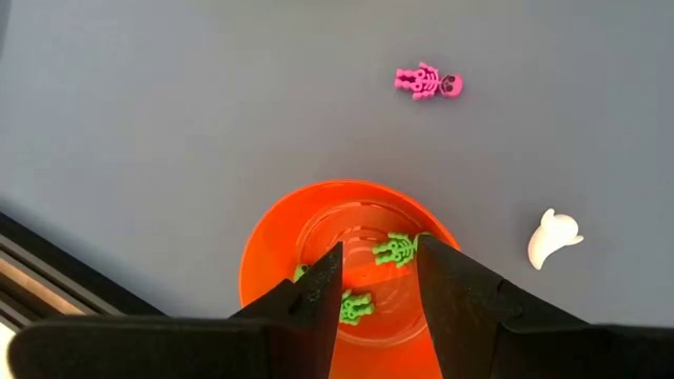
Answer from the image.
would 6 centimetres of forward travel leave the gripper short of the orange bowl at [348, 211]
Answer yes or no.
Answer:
yes
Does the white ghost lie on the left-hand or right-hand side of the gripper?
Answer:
right
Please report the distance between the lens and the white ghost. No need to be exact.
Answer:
17 centimetres
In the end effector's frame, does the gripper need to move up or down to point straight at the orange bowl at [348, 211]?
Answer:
down
